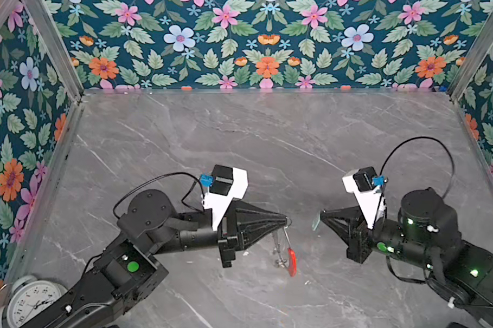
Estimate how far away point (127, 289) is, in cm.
52.2
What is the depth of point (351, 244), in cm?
66.4
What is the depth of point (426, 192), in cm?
57.9
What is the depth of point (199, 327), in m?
0.814
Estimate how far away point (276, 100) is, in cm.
122.6
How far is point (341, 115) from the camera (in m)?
1.175
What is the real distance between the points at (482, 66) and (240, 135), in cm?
72.9
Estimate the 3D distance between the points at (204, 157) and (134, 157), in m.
0.191
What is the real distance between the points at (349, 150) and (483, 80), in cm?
45.1
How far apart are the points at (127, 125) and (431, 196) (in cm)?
85.1
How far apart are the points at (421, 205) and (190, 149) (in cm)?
67.0
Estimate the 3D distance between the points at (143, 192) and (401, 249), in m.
0.395
